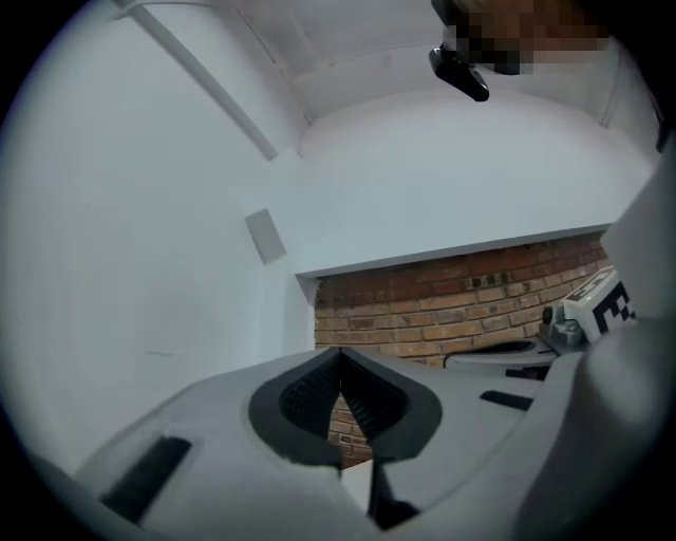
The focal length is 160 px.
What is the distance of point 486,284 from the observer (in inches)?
20.02

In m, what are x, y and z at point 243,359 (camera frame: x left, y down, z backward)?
(0.373, 0.362, -0.525)

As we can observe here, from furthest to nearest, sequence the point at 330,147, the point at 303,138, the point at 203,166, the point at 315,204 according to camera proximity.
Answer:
the point at 303,138 > the point at 330,147 > the point at 315,204 > the point at 203,166

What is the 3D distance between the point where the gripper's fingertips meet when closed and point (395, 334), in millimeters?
581

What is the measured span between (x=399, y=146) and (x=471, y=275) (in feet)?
2.548

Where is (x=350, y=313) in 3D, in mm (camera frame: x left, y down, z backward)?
(-56, 206, -708)

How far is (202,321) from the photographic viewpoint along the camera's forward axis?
1.379 ft

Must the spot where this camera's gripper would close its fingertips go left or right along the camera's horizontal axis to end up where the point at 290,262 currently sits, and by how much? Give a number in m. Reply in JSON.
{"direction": "left", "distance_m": 0.219}

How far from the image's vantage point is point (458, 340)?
49.0cm

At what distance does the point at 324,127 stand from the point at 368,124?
1.532 feet

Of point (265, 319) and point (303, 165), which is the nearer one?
point (265, 319)

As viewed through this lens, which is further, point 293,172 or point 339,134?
point 339,134

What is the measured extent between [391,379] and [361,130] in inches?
54.76

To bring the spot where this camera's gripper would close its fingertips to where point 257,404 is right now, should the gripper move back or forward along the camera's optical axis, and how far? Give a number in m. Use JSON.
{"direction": "back", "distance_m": 0.066}

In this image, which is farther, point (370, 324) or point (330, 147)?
point (330, 147)

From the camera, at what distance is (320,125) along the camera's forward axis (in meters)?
1.245

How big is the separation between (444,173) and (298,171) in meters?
0.813

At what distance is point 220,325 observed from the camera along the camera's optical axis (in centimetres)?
47.8

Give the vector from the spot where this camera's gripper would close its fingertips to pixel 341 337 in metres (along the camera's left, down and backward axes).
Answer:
(-0.009, 0.260, -0.573)

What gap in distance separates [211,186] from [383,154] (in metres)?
0.861

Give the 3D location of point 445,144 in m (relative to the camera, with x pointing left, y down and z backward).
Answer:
(-0.581, -0.673, -0.635)

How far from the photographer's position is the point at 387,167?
0.717 metres

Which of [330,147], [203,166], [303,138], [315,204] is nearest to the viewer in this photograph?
[203,166]

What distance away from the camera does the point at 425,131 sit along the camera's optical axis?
2.368 feet

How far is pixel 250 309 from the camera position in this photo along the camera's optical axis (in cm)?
61.8

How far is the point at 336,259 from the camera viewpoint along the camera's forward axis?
2.134 feet

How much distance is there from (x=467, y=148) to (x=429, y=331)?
3.063 feet
